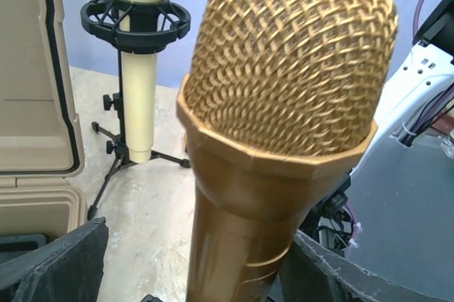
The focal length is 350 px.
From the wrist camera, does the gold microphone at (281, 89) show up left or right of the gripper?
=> Looks like right.
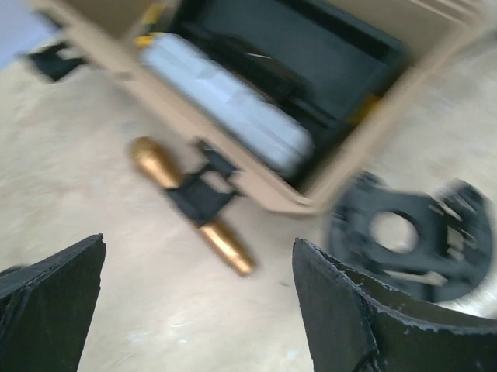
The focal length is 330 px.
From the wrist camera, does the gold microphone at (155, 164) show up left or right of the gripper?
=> Looks like left.
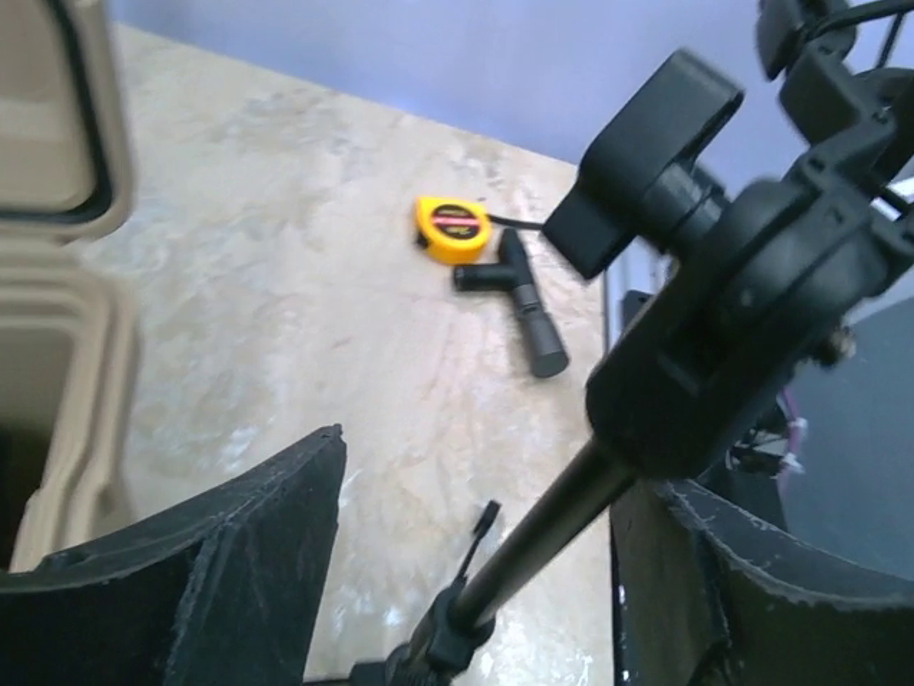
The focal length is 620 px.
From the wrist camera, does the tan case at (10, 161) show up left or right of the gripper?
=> Looks like left.
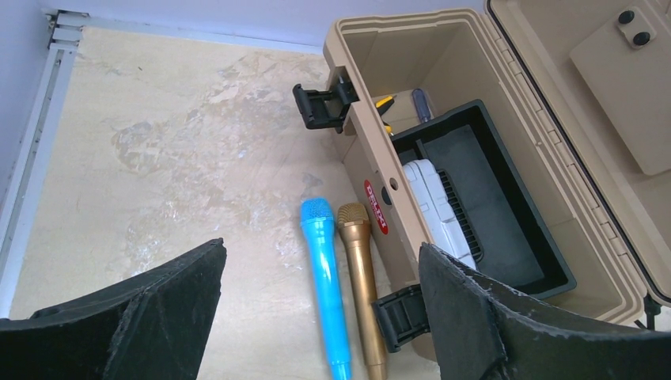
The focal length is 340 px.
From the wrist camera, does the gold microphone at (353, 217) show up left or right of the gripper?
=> Looks like right.
